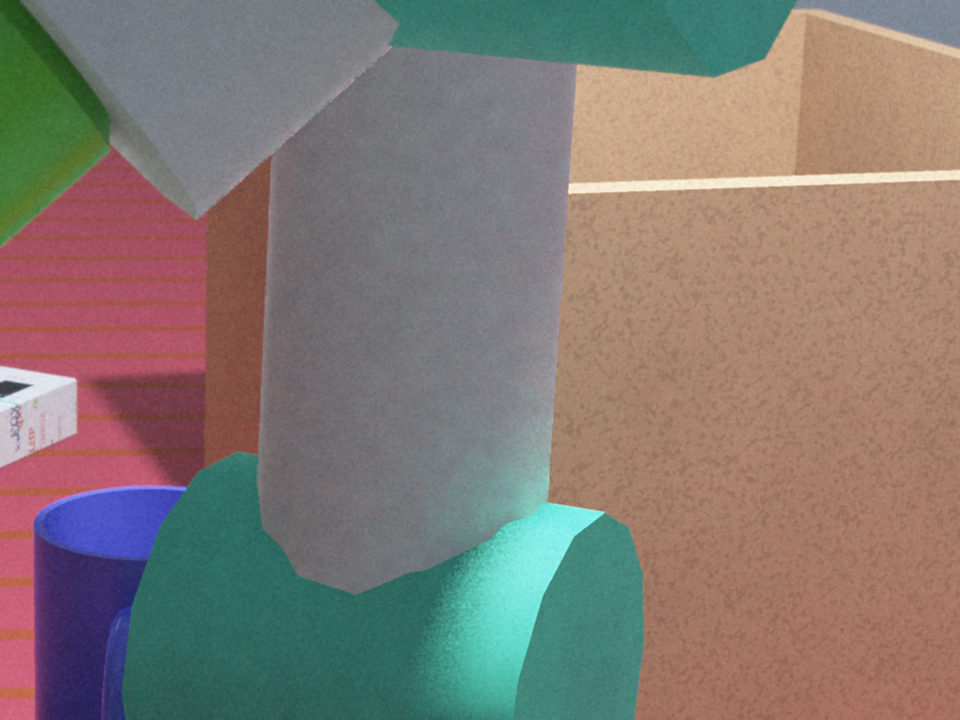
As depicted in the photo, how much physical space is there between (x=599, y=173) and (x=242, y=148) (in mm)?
867

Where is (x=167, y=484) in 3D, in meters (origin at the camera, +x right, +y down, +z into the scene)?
(-0.145, 0.058, 1.199)

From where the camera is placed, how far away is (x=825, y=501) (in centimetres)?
83.4

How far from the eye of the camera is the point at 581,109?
3.907ft

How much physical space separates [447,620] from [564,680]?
0.04 meters

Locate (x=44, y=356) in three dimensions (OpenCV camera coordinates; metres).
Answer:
(-0.238, -0.002, 1.409)

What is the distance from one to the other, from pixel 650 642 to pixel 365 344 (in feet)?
0.71

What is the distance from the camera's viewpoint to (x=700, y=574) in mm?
825

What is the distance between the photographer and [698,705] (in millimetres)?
837

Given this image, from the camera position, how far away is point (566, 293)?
0.78 m

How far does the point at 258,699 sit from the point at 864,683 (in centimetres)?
26.8

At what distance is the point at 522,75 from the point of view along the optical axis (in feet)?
2.10

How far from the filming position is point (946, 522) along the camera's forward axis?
2.796 feet

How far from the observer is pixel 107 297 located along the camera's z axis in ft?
5.07

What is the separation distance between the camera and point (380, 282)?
644mm

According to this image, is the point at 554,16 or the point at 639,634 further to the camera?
the point at 639,634

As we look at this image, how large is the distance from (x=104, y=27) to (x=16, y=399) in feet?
3.04

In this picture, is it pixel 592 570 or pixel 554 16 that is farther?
pixel 592 570

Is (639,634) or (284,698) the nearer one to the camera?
(284,698)

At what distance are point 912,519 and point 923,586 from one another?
0.03 m

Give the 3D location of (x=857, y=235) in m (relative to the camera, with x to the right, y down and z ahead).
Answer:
(0.119, -0.039, 0.813)

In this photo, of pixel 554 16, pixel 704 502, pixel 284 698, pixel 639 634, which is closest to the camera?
pixel 554 16

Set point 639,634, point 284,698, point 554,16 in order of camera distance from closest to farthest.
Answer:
1. point 554,16
2. point 284,698
3. point 639,634
